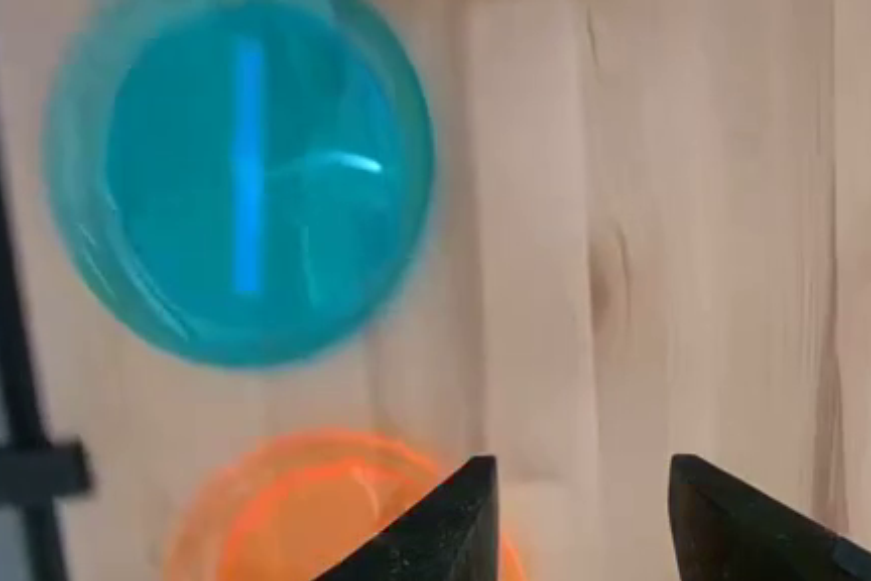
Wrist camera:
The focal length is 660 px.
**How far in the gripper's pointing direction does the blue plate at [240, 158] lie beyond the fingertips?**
17.8 cm

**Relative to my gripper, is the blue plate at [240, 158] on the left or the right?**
left

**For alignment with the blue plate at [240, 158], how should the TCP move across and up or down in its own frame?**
12.7 cm to the left and 4.2 cm up

